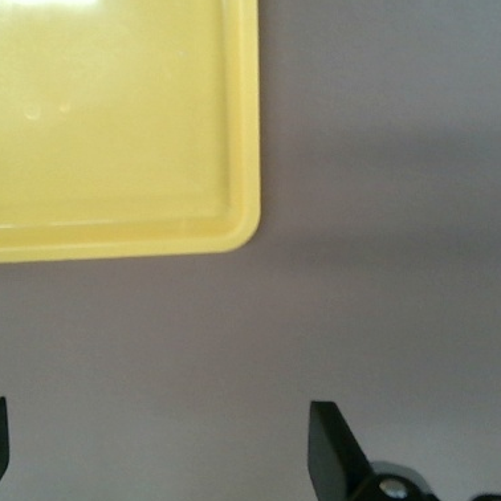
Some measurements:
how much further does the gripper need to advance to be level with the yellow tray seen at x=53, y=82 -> ~299 millimetres.
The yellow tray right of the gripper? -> No.
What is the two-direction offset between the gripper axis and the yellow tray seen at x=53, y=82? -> 110 millimetres to the left and 148 millimetres up.
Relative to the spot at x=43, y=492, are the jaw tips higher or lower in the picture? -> Higher.
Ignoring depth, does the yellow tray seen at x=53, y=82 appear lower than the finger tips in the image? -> No.
